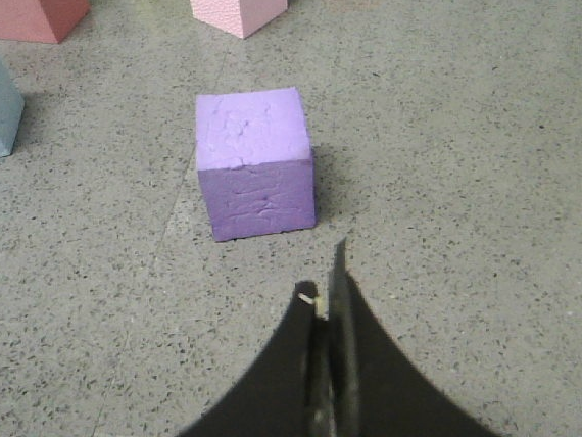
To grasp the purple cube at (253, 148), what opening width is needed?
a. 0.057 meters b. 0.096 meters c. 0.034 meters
a

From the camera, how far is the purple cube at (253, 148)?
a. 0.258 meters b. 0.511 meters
a

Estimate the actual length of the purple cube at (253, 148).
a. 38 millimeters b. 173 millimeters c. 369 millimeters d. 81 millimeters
d

